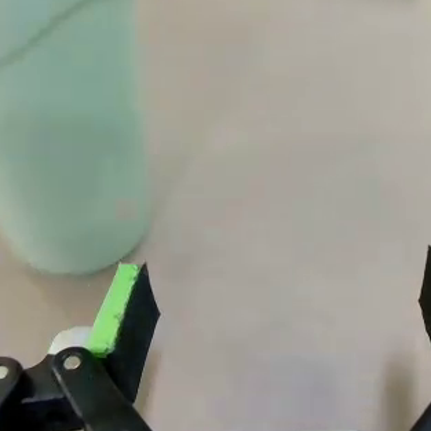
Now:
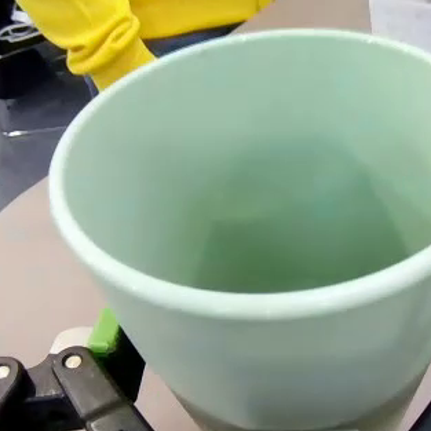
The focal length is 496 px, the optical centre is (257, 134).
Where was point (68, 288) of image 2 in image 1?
out of view
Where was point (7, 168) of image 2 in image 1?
out of view
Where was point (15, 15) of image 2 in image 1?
out of view
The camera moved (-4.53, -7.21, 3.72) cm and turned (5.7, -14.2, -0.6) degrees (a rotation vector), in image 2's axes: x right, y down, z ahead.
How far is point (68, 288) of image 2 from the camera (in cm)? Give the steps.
Match in image 1: out of view, so can't triangulate
Depth ≈ 26.5 cm
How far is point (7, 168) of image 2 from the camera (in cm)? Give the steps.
Match in image 1: out of view, so can't triangulate
Depth ≈ 180.0 cm
